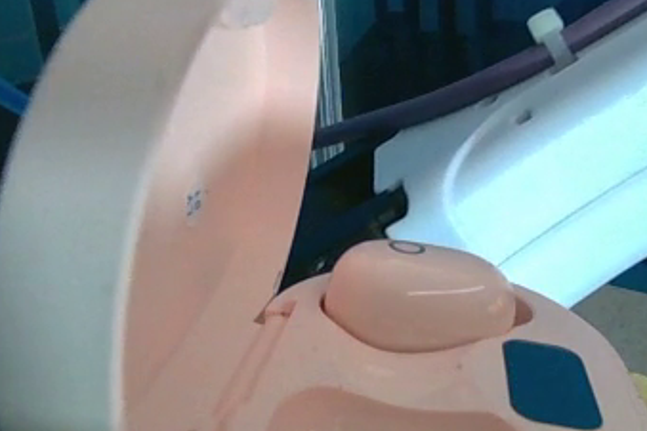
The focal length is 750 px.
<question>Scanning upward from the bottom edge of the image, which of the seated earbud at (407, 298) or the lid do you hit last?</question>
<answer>the lid</answer>
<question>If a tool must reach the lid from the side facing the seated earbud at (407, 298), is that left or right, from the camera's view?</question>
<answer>right</answer>
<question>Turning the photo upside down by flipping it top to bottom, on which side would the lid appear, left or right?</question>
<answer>left</answer>
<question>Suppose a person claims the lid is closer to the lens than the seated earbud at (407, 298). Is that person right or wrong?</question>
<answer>right</answer>
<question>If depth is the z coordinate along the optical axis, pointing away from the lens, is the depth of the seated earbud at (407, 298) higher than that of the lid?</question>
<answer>yes</answer>
